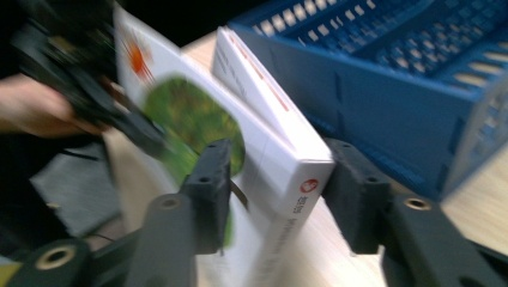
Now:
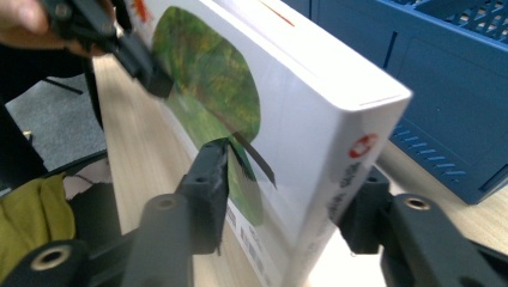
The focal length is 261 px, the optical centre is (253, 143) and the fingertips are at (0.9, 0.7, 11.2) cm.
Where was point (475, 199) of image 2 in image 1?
[435, 196]
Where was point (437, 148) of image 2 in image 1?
[394, 159]
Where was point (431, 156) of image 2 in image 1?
[392, 165]
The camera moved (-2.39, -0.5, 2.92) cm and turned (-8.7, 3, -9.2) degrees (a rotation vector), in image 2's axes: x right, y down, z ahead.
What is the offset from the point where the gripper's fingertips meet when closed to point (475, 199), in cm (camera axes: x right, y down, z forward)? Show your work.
Match in image 1: (435, 196)
Lens distortion: small
Without the rotation = (435, 196) rotated by (8.7, -3, 9.2) degrees = (404, 180)
Shift in x = 404 - 475 = -71 px
Pixels from centre = 404 - 253 = 151 px
Depth = (focal length * move right - pixels from centre * move ahead) / shift = (261 * (-2.39) - 151 * 2.92) / (-71) = (-623.79 - 440.92) / (-71) = -1064.71 / (-71) = 15.0 cm
Right of the camera = (x - centre x) * depth / focal length = (475 - 253) * 15.0 / 261 = 12.8 cm
Down from the camera = (y - centre y) * depth / focal length = (199 - 143) * 15.0 / 261 = 3.2 cm
Offset = (right, down, depth) - fingertips = (12.8, 3.2, 15.0) - (0.9, 0.7, 11.2) = (11.9, 2.5, 3.8) cm
Between the fingers? no
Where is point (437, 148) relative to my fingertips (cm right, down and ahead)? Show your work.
Match in image 1: (394, 159)
Lens distortion: small
Without the rotation = (394, 159) rotated by (8.7, -3, 9.2) degrees = (375, 140)
Shift in x = 375 - 437 = -62 px
Pixels from centre = 375 - 253 = 122 px
Depth = (focal length * move right - pixels from centre * move ahead) / shift = (261 * (-2.39) - 122 * 2.92) / (-62) = (-623.79 - 356.24) / (-62) = -980.03 / (-62) = 15.8 cm
Right of the camera: about 11.3 cm
Down from the camera: about 0.3 cm
Offset = (right, down, depth) - fingertips = (11.3, 0.3, 15.8) - (0.9, 0.7, 11.2) = (10.4, -0.4, 4.6) cm
Between the fingers? no
